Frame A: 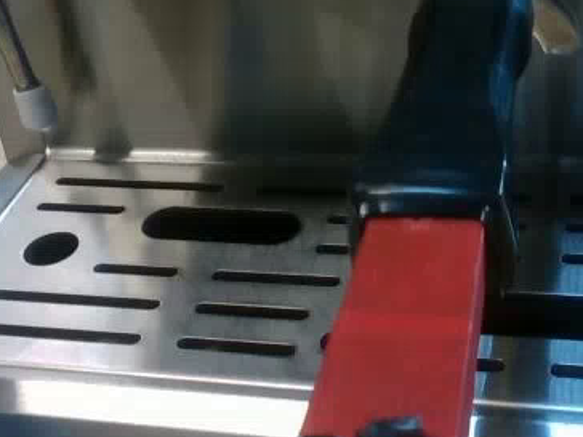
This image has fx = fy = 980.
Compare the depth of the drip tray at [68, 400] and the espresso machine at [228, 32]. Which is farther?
the espresso machine

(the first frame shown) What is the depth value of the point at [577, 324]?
28.9 cm

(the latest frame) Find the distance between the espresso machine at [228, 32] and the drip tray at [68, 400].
13.7 cm

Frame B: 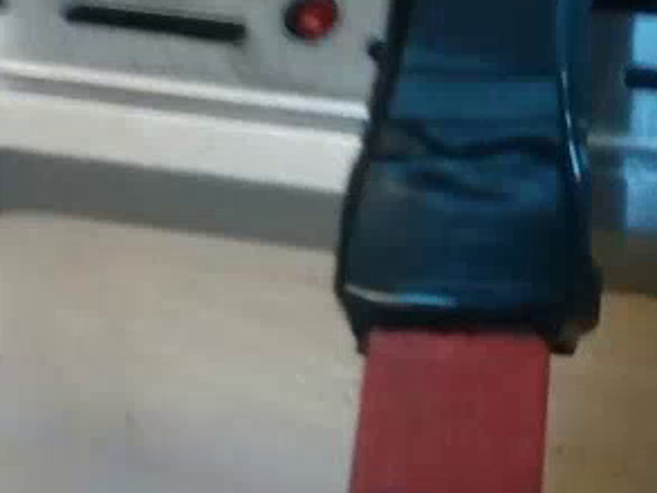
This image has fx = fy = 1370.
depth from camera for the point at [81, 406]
31.5 cm

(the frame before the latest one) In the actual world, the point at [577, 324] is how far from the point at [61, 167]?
20.7 cm

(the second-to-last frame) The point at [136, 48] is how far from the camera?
35.9 cm

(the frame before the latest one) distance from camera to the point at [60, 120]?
38.2 cm

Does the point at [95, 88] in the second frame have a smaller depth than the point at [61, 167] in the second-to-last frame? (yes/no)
yes

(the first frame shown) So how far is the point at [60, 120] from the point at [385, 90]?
12.7 cm

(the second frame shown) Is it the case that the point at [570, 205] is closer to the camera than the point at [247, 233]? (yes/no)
yes

